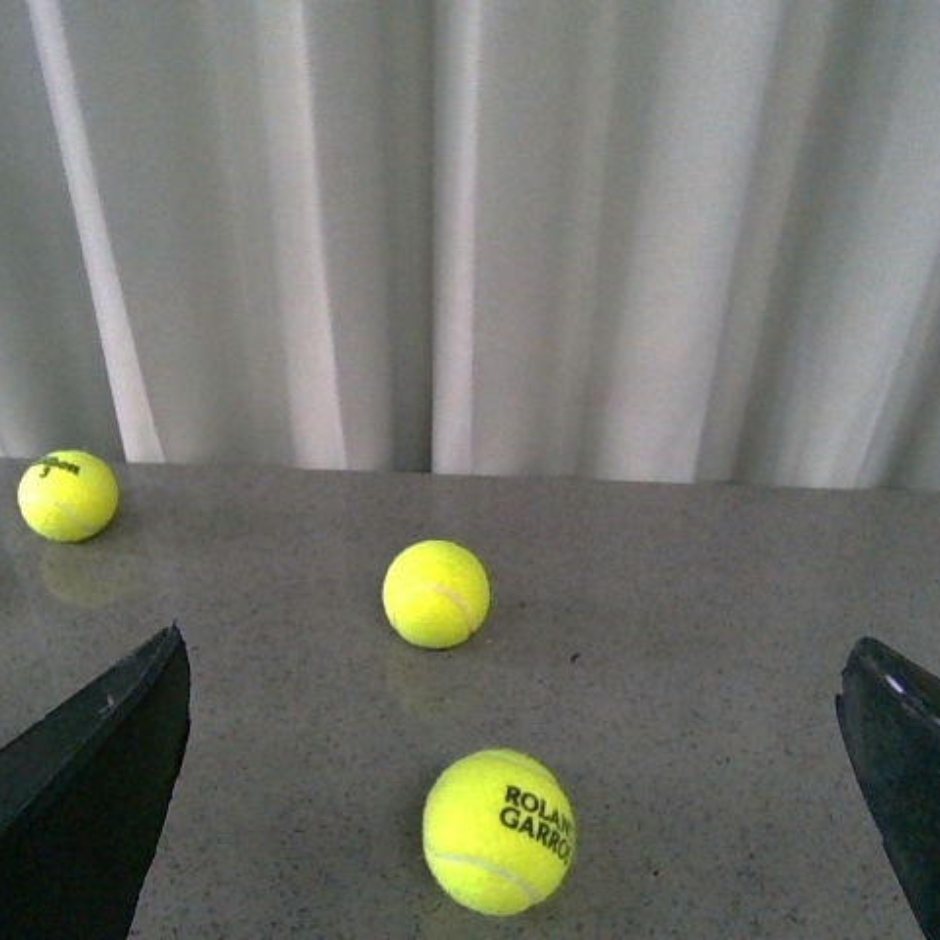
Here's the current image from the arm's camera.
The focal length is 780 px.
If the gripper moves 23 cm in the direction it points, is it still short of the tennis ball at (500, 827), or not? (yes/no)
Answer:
no
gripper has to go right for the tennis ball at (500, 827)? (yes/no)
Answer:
yes
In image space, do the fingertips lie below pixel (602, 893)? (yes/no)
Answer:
no
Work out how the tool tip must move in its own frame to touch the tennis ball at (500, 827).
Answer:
right: 1.8 cm, down: 22.1 cm, forward: 13.4 cm
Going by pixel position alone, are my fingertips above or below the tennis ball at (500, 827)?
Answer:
above
